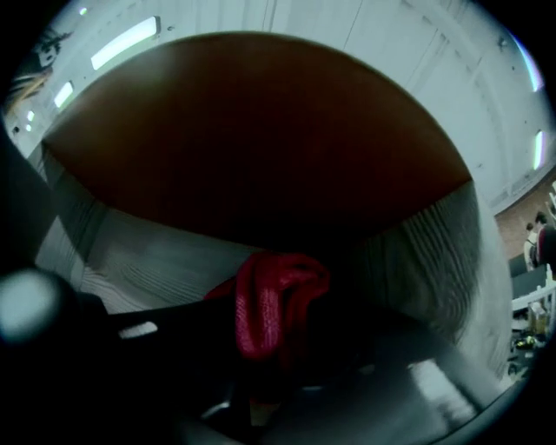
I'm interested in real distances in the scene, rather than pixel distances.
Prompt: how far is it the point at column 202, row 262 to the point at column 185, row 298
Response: Estimated: 39 millimetres.

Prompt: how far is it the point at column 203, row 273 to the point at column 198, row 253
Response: Estimated: 20 millimetres.

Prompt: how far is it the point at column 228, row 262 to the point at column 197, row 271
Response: Estimated: 31 millimetres.

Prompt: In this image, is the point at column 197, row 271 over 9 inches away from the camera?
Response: nope

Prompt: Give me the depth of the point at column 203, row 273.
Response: Depth: 109 millimetres.

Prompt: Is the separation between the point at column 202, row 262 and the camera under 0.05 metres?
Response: nope

